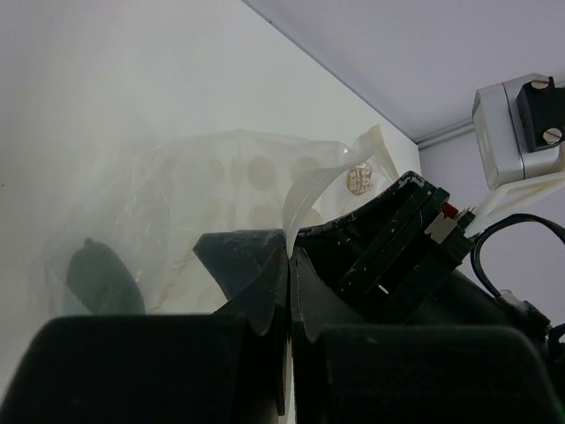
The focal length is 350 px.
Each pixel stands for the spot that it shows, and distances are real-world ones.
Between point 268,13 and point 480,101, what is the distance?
1.817 ft

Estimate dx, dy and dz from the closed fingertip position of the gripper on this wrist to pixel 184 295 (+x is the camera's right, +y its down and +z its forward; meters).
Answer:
(-0.107, 0.067, 0.207)

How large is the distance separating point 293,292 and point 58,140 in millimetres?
316

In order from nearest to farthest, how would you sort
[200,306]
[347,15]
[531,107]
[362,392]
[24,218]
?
[362,392] → [531,107] → [24,218] → [200,306] → [347,15]

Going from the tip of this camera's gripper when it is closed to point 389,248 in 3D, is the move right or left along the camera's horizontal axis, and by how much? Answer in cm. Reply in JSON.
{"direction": "right", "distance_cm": 4.1}

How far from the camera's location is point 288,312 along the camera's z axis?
9.4 cm

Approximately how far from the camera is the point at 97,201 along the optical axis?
1.065ft

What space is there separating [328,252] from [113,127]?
29.7 centimetres

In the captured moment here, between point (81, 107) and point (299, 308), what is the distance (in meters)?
0.35

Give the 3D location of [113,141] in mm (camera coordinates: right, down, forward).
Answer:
(-177, -72, 349)

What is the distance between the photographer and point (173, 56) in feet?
1.41

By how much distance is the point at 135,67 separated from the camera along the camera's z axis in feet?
1.27

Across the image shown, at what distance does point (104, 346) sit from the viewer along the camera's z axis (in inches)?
1.30

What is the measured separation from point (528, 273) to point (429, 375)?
86.9 cm

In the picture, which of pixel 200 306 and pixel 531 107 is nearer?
pixel 531 107

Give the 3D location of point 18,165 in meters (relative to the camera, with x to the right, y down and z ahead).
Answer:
(-0.226, -0.040, 0.287)

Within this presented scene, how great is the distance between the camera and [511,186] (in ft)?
0.42

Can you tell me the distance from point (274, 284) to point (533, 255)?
82.8cm

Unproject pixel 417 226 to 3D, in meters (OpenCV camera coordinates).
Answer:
(0.052, 0.006, 0.138)

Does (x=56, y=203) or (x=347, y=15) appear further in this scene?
(x=347, y=15)

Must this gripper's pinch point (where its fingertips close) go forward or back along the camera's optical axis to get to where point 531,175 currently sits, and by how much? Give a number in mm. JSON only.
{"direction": "back", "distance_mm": 23}

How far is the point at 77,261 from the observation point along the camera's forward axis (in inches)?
11.85

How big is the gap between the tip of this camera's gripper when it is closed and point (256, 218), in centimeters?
27.5

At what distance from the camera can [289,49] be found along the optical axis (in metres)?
0.62

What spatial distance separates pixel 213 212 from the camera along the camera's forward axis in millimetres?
401

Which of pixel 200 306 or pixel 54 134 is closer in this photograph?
pixel 54 134

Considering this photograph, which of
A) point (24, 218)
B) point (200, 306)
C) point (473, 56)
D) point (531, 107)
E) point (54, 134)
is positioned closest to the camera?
point (531, 107)
